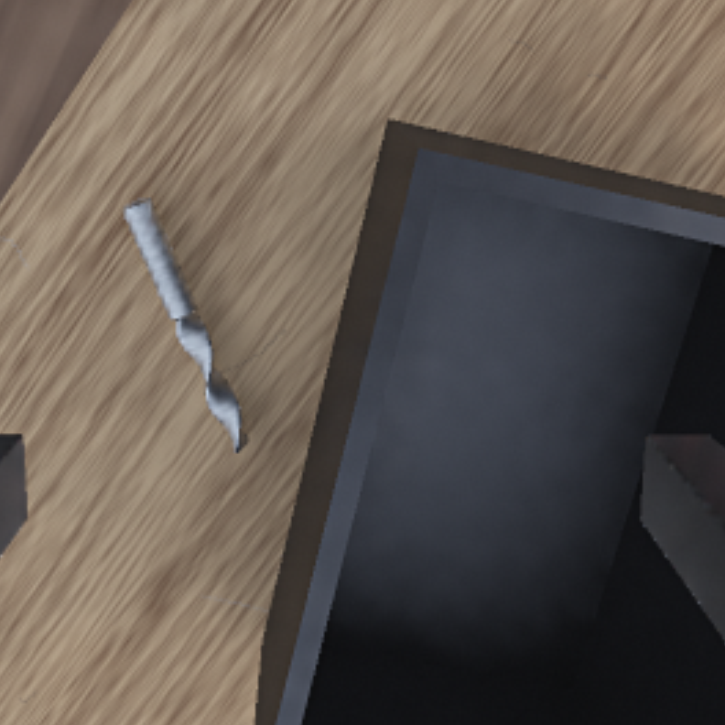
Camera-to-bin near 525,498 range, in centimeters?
26.9 cm.
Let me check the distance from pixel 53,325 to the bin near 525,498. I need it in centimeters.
14.9 cm.
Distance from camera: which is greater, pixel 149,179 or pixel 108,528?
Pixel 108,528.
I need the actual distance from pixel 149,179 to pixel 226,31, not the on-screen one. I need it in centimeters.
4.7 cm.
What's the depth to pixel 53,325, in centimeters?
24.5 cm.
